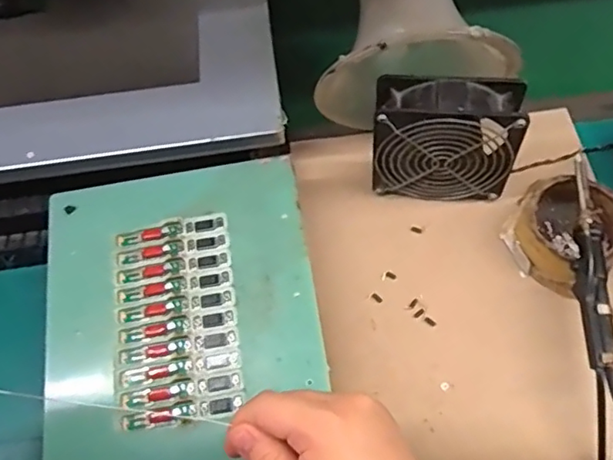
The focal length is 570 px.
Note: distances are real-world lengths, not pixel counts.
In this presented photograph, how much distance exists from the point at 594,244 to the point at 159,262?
0.35 m

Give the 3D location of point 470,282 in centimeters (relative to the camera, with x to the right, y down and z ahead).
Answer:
(14.3, 4.5, 49.0)

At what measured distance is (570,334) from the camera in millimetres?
457

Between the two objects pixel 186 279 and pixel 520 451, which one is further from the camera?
pixel 186 279

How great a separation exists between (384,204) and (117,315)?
0.843 feet

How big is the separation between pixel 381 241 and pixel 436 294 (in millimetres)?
70

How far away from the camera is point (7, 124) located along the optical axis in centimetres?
56.0

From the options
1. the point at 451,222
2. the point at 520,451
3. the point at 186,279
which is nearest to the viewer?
the point at 520,451

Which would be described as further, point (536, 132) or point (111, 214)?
point (536, 132)

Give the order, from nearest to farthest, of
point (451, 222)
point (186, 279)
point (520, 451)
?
point (520, 451) → point (186, 279) → point (451, 222)

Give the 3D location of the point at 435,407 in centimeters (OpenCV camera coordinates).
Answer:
(10.1, 13.8, 44.1)

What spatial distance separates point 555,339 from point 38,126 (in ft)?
1.66

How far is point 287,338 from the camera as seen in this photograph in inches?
17.73

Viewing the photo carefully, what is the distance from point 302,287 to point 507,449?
0.652ft

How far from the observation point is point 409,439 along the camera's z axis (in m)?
0.44

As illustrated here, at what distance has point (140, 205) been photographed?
1.657 feet

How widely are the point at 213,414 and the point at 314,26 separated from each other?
1.695ft

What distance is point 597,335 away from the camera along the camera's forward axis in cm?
40.2

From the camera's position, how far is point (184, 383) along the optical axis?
17.43 inches

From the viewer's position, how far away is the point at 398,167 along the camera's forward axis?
0.50 metres

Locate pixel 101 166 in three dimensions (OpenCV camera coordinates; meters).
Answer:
(-0.194, -0.060, 0.542)

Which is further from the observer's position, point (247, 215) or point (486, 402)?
point (247, 215)

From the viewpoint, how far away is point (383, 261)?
1.666 feet
